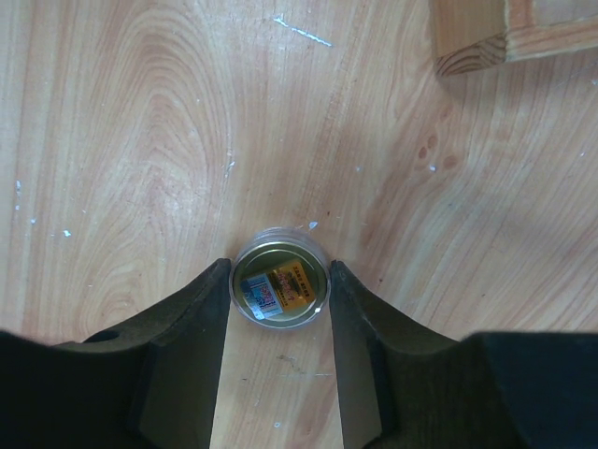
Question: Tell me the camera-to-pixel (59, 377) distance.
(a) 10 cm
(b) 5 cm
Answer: b

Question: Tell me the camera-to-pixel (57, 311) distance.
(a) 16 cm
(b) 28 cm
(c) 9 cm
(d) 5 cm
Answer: a

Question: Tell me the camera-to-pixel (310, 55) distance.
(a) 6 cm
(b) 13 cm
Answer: b

